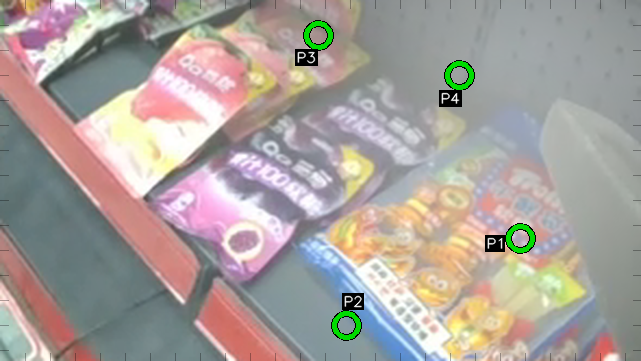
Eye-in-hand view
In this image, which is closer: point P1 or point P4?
point P1
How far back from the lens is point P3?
74.4 centimeters
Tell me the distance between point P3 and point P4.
15.2 centimeters
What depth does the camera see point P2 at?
51.8 centimeters
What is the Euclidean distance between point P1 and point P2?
13.9 centimeters
